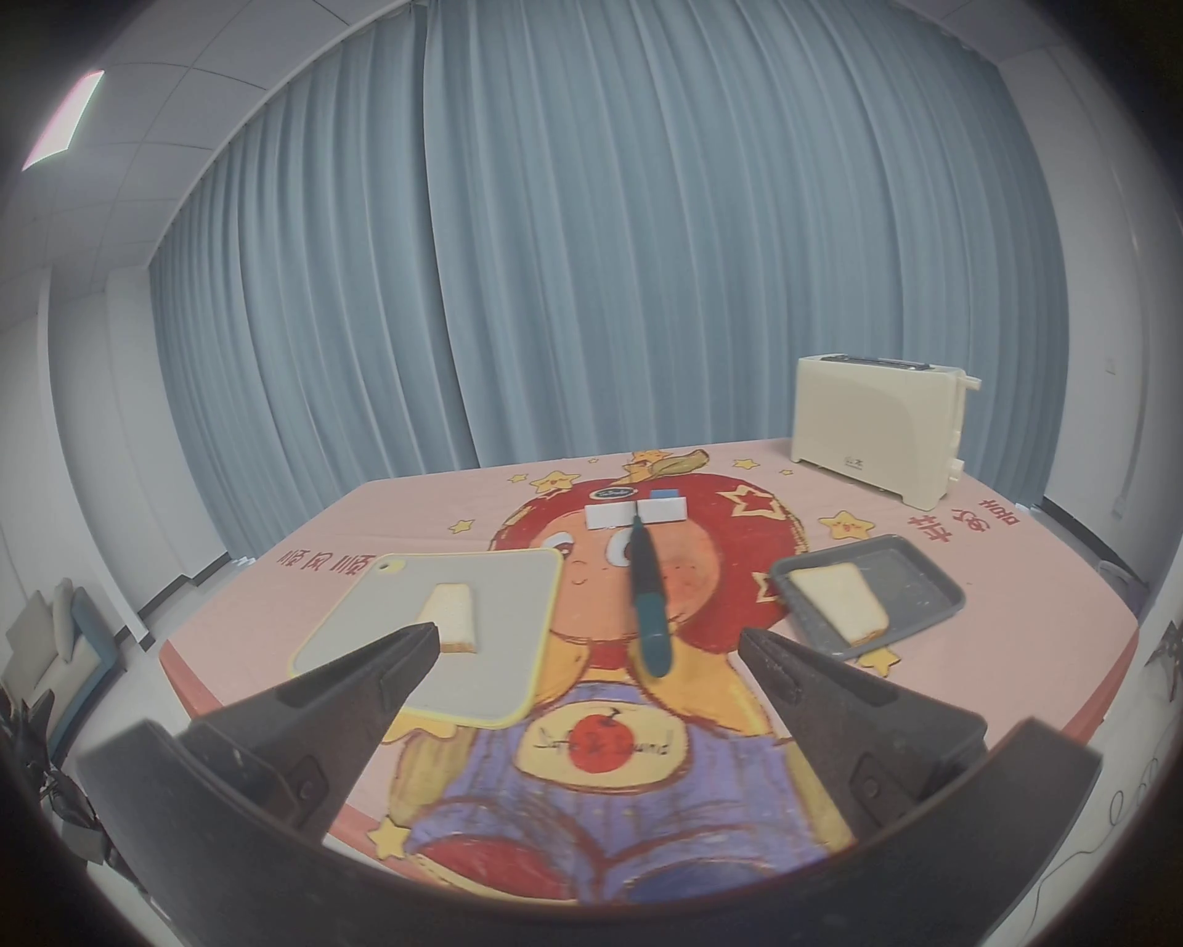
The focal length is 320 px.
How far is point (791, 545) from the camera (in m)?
0.286
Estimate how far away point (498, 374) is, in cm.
106.0
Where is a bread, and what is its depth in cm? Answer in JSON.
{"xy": [840, 593], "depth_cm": 20.5}
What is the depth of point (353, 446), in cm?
124.8
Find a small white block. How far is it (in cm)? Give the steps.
Position in the image: (667, 508)
Edge pixels: (638, 512), (686, 508)
Span in the image = sqrt((686 - 638)^2 + (512 - 508)^2) = 48 px
Actual span ≈ 5.6 cm
Distance = focal length * actual span / span in the image = 320 * 5.6 / 48 = 37.3 cm
